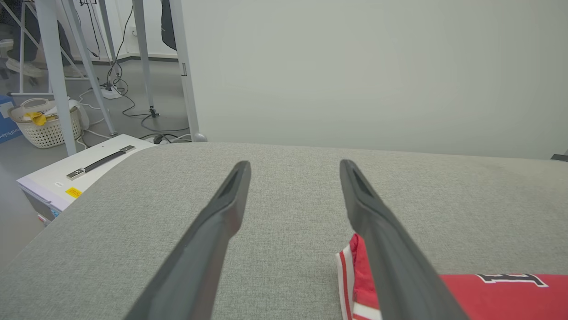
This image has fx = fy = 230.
**How far does the point at x=236, y=248 lie from the point of view of this shot?**
0.226 meters

**Please tell me the depth of the garment at x=498, y=298 as seen from the camera.**
0.191 meters

**What's farther from the viewpoint: the point at x=484, y=90 or the point at x=158, y=54?**
the point at x=158, y=54

**Can you tell if the point at x=347, y=301 is closer to the camera than the point at x=450, y=113? Reply YES or NO.**
YES

